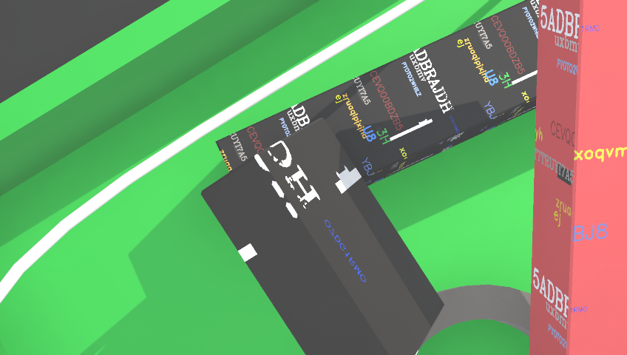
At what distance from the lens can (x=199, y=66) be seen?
453 mm

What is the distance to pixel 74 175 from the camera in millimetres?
458

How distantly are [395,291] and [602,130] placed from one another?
0.10 m

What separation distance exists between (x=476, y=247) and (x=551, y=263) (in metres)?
0.09

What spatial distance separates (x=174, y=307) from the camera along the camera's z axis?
0.45 m

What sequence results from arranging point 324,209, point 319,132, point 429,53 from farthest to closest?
point 429,53, point 319,132, point 324,209

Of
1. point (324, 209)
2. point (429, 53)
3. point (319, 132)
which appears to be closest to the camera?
point (324, 209)

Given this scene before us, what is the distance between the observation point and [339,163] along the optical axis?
15.44 inches

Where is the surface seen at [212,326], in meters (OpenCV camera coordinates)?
(-0.045, 0.067, 0.450)

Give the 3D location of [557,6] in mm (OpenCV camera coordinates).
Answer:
(83, -58, 343)

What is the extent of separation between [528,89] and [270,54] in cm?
12.1

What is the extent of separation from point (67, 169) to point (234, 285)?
0.304ft

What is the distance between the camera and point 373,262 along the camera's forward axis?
370 millimetres

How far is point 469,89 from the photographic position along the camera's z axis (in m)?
0.42

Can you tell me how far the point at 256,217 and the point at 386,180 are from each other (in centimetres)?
12.5

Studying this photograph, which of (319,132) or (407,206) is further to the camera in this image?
(407,206)

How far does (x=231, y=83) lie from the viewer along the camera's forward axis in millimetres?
463

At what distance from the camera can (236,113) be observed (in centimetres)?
33.9

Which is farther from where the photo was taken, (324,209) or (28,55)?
(28,55)

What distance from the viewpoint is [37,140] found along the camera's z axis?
41.4 cm

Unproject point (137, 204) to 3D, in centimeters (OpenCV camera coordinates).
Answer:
(-8.0, 1.2, 45.7)
